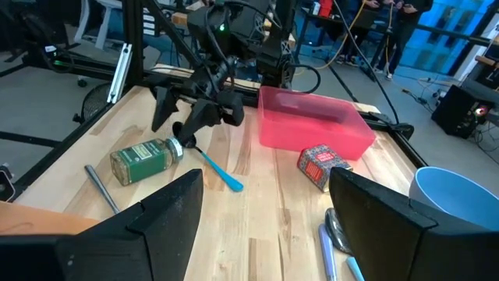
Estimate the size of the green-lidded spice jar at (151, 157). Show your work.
True span ≈ 11.1 cm
Edge pixels: (112, 171), (181, 148)
Apparent span = sqrt((181 - 112)^2 + (171 - 148)^2) = 73 px
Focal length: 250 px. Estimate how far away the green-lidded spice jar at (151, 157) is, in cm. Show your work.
Depth = focal length * true span / apparent span = 250 * 11.1 / 73 = 38.0 cm
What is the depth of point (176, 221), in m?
0.08
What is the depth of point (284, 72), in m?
0.64
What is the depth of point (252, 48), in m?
0.48
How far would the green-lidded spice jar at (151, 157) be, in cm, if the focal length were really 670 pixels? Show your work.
Depth = focal length * true span / apparent span = 670 * 11.1 / 73 = 101.9 cm
